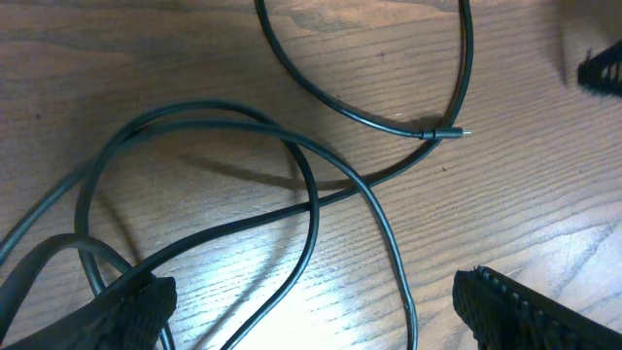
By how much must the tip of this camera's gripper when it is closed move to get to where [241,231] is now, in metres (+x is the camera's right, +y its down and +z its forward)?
(-0.035, -0.005, 0.064)

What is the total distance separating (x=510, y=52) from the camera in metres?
0.214

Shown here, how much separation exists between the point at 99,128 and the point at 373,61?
143 mm

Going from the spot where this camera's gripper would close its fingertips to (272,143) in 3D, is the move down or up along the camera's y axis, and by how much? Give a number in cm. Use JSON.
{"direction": "up", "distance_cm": 5.0}

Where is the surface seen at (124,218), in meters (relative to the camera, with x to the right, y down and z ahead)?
(-0.086, 0.019, 0.143)

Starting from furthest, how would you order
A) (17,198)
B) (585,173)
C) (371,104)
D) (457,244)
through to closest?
(585,173) > (457,244) > (371,104) > (17,198)

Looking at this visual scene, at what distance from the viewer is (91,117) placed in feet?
0.452

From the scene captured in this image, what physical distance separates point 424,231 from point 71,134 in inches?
7.52

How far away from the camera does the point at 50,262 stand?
0.440 feet

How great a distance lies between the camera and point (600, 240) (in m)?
0.249

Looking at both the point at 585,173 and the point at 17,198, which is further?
the point at 585,173

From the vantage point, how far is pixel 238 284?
0.160 m

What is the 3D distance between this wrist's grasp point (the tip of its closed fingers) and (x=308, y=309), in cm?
8.6

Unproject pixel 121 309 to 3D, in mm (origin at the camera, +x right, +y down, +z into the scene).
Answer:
(-43, 30, 70)

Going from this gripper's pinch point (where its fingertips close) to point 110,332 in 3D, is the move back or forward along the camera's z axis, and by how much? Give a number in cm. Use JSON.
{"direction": "back", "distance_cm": 2.9}

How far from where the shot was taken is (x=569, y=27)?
23.2 cm

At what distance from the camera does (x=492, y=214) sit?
213mm

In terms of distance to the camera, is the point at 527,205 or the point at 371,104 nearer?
the point at 371,104

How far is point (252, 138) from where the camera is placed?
16.0cm

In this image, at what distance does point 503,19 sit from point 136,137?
0.238 meters

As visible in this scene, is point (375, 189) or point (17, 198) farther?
point (375, 189)

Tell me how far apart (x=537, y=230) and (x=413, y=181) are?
114 millimetres

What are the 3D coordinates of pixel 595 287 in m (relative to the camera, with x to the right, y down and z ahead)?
(0.224, 0.089, 0.249)

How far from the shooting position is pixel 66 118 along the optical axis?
0.442 feet

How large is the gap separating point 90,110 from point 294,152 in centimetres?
9.4

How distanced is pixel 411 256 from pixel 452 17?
15.2 cm

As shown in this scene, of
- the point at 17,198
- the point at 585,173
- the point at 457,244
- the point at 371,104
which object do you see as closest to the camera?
the point at 17,198
